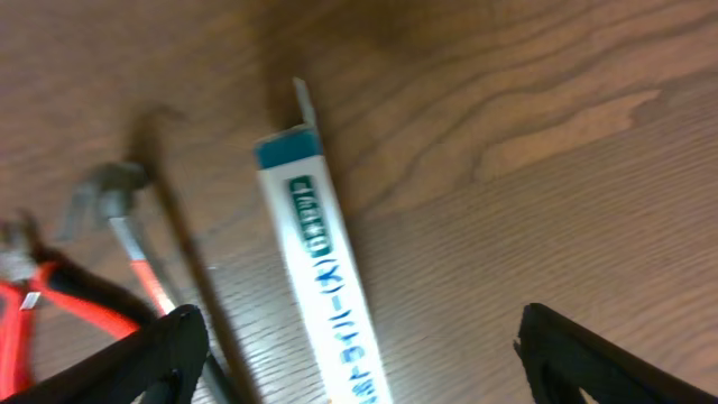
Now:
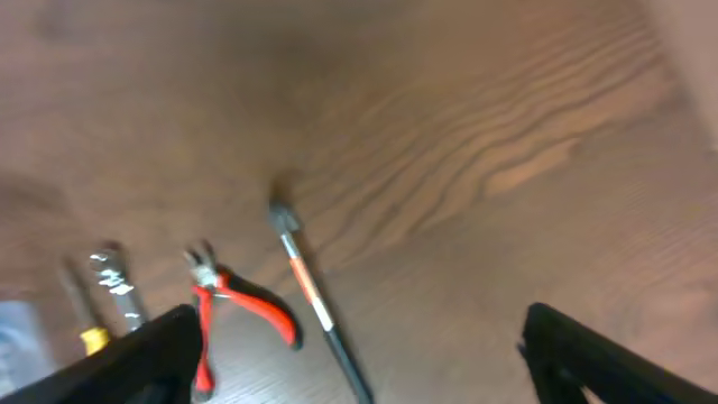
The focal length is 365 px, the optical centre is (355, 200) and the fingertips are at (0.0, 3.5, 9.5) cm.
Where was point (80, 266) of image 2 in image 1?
out of view
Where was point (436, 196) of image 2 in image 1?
[402, 168]
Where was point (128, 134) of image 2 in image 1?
out of view
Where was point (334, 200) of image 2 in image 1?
[238, 158]
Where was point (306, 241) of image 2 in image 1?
[184, 222]
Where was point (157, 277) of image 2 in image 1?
out of view
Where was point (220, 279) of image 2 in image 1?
[38, 274]
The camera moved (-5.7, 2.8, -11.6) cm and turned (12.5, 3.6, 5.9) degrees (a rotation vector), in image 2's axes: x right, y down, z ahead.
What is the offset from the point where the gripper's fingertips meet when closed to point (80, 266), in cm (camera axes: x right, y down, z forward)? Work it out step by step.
Same point in image 1: out of view, so can't triangulate
Depth by eye ≈ 25.7 cm
Right of the camera ≈ -19.6 cm
Down from the camera ≈ 4.7 cm
From the fingertips = (right, down, depth) - fingertips = (-19.6, 4.7, 25.7) - (0.0, 3.5, 9.5) = (-19.6, 1.2, 16.2) cm
Between the fingers? no
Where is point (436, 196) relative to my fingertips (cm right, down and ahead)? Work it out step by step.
Same point in image 1: (402, 168)
Lens distortion: small
Without the rotation = (402, 168) rotated by (-12.5, -3.6, -5.9) degrees = (380, 244)
Shift in x = 380 - 436 = -56 px
Pixels from centre = 380 - 355 = 25 px
Depth = (focal length * move right - pixels from centre * move ahead) / shift = (365 * (-5.7) - 25 * (-11.6)) / (-56) = (-2080.5 - (-290)) / (-56) = -1790.5 / (-56) = 32.0 cm
Right of the camera = (x - centre x) * depth / focal length = (436 - 355) * 32.0 / 365 = 7.1 cm
Down from the camera = (y - centre y) * depth / focal length = (196 - 200) * 32.0 / 365 = -0.4 cm
From the fingertips = (right, down, depth) - fingertips = (7.1, -0.4, 32.0) - (0.0, 3.5, 9.5) = (7.1, -3.9, 22.5) cm
Between the fingers? no
